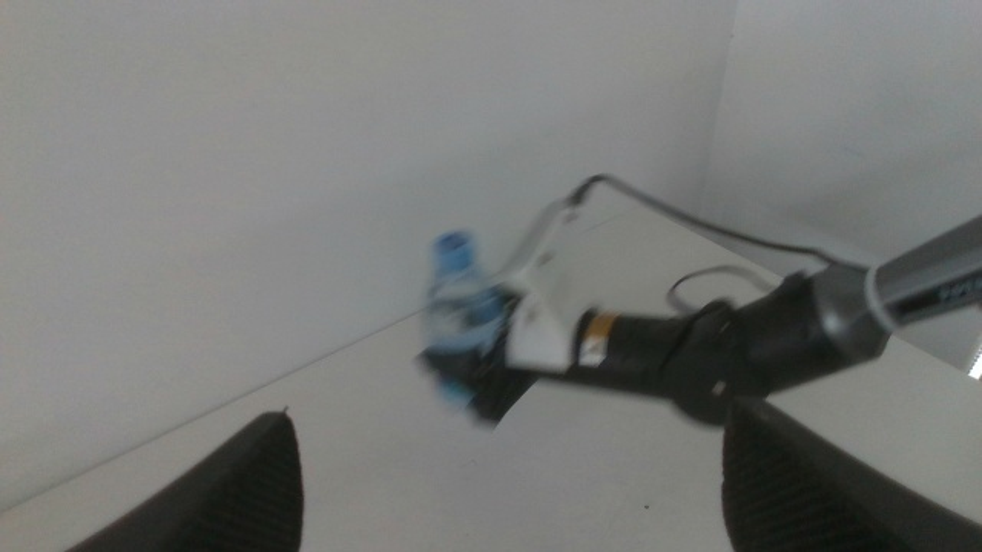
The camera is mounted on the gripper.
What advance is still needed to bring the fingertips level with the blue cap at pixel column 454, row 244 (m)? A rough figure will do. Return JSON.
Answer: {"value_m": 0.39}
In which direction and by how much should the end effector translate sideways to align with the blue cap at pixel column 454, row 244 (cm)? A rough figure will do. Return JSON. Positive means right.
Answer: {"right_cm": -3}
